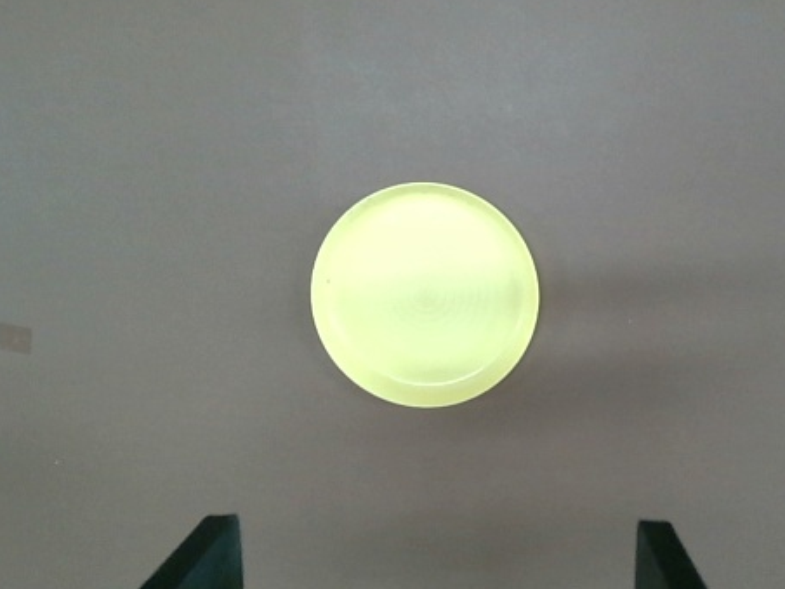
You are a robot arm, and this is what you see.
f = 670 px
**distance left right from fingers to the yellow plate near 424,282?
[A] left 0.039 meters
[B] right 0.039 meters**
A

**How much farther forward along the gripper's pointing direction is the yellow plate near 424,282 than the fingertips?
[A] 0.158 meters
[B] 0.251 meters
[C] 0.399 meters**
C

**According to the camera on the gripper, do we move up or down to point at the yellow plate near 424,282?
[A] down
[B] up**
B

